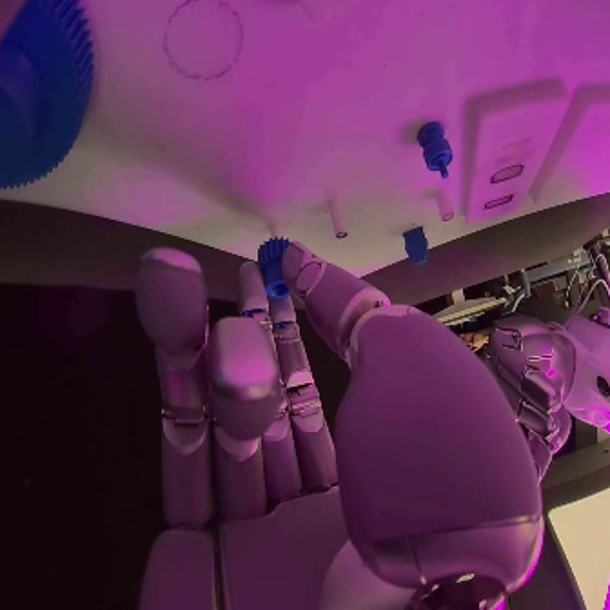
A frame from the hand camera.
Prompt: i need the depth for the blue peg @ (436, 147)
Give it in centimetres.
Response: I'd say 9.7 centimetres.

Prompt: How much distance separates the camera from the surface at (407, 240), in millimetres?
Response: Around 199 millimetres.

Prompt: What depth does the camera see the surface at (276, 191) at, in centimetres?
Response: Roughly 12.9 centimetres.

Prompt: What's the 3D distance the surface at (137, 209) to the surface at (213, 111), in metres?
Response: Around 0.058 metres, point to point.

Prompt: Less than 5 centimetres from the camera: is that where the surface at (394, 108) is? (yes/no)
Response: no

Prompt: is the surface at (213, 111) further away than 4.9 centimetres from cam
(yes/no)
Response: yes

